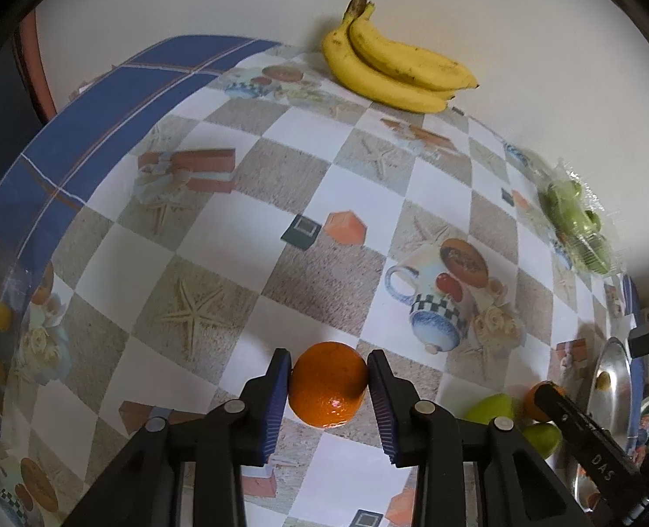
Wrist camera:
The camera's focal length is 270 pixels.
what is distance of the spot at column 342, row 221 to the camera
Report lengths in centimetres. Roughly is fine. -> 19 cm
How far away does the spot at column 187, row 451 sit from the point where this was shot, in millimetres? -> 55 mm
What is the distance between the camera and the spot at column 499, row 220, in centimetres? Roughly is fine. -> 23 cm
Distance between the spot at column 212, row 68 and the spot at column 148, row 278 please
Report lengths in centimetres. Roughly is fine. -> 29 cm
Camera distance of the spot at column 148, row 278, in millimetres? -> 148 mm
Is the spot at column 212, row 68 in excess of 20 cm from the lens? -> yes
